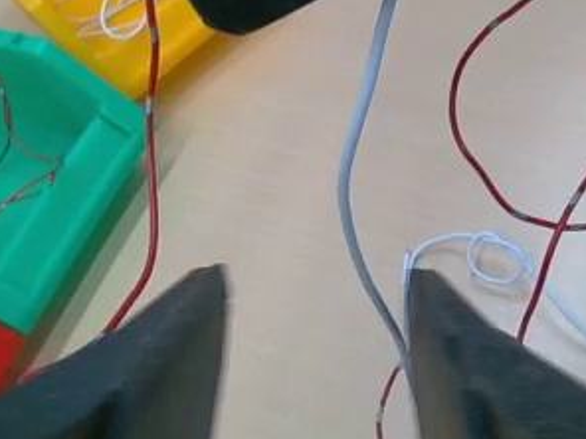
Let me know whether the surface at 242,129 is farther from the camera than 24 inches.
No.
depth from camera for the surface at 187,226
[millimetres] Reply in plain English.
Measured from the camera, the surface at 187,226 is 388 millimetres away.
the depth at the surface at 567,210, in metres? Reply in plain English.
The surface at 567,210 lies at roughly 0.326 metres from the camera.
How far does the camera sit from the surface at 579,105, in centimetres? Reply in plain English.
The surface at 579,105 sits 34.8 centimetres from the camera.
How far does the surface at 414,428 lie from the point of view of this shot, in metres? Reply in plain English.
The range from the camera to the surface at 414,428 is 0.074 metres.
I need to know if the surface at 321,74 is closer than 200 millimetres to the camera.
No.
